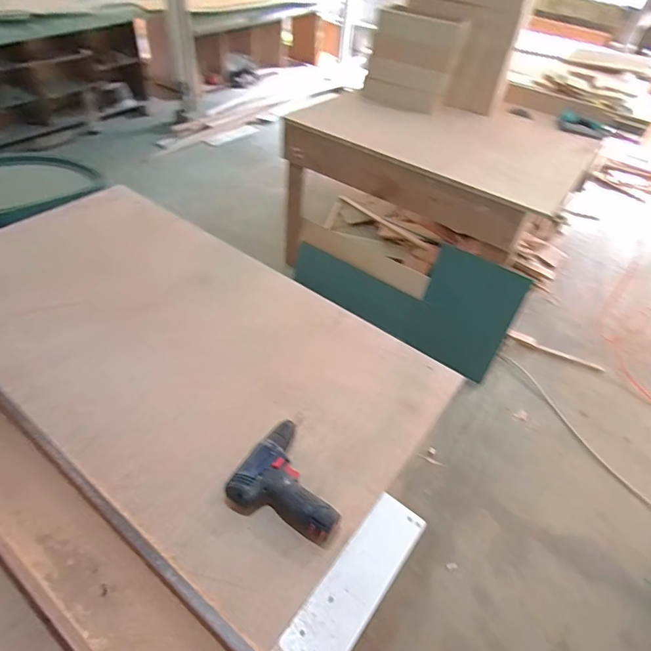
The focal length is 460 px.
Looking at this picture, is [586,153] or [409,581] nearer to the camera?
[409,581]

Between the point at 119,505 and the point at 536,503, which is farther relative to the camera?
the point at 536,503

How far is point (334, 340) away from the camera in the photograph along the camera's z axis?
41.36 inches

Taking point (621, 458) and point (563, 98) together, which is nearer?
point (621, 458)

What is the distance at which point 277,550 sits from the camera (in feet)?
2.328

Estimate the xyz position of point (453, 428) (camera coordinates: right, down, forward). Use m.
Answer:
(0.514, 0.414, 1.838)

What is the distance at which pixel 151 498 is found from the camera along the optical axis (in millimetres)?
760

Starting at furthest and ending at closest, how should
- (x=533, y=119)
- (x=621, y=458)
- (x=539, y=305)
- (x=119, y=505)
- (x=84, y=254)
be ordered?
(x=539, y=305), (x=533, y=119), (x=621, y=458), (x=84, y=254), (x=119, y=505)

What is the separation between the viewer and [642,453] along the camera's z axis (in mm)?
1848

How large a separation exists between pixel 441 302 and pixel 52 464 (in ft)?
5.465

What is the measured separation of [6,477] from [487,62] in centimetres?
223.9

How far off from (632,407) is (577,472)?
1.682 ft

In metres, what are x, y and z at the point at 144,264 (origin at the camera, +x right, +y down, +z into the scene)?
(-0.486, -0.165, 1.227)

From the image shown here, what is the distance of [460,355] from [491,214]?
2.083 feet

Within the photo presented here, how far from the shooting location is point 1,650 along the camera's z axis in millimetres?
592

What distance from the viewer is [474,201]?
1.710 metres

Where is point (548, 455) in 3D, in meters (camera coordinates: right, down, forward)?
(0.884, 0.514, 1.811)

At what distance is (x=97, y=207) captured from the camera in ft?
4.393

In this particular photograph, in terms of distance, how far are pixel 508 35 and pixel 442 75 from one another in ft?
0.964

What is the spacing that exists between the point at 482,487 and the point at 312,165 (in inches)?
57.69

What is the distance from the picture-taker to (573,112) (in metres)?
2.202

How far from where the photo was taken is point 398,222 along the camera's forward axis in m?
2.743

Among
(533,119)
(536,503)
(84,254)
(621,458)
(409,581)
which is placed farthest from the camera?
(533,119)
